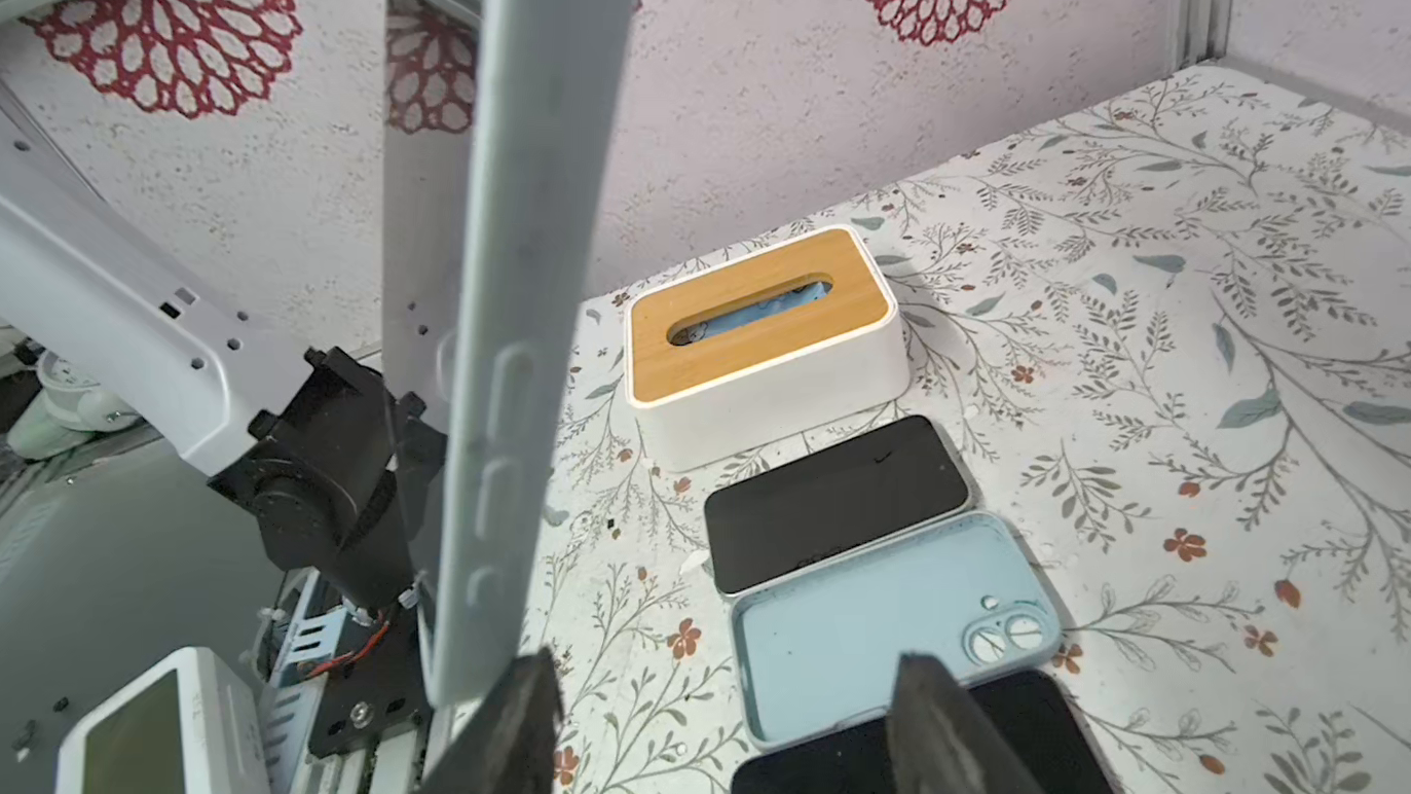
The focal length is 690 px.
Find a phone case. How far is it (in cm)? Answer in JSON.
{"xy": [943, 593], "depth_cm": 34.3}
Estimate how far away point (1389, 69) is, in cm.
54.1
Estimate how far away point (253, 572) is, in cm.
51.3
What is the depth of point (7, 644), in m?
0.535
